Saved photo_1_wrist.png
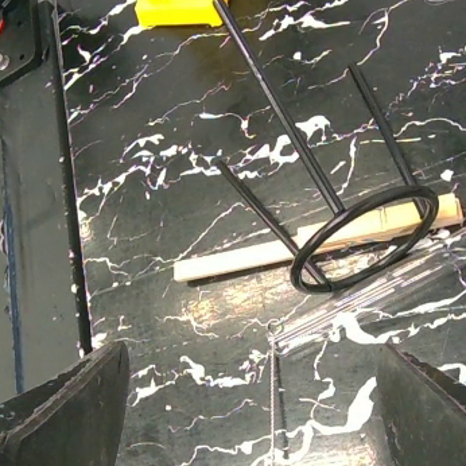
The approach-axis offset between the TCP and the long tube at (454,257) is 11.3 centimeters.
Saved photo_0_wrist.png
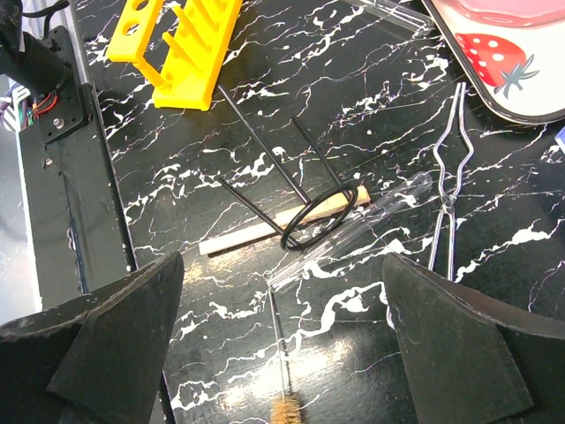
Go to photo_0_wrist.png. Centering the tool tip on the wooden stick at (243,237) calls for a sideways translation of 4.1 centimeters left.
